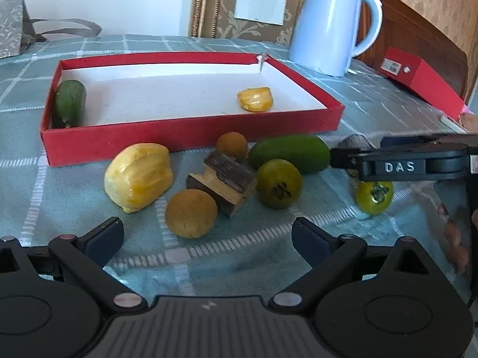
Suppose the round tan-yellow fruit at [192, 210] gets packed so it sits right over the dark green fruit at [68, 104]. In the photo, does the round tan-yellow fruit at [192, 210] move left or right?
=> Left
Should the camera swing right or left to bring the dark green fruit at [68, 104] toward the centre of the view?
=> Left
